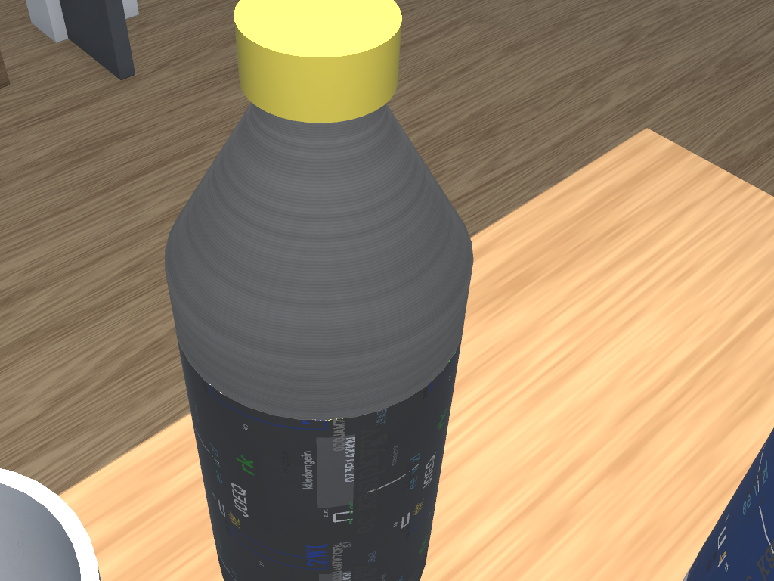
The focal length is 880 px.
<question>Is pixel column 473, row 279 or the bottle at column 319, row 306 the nearer one?</question>
<answer>bottle at column 319, row 306</answer>
<question>Could you figure out which of pixel column 243, row 89 and pixel column 528, row 369 is farther away?</question>
<answer>pixel column 528, row 369</answer>
<question>Report the depth value at pixel column 139, row 321. Measure in centimetres.</question>
<answer>133.1</answer>
<question>Compute the depth of pixel column 713, row 506 in camera coordinates. Measure in centimetres.</question>
<answer>30.3</answer>
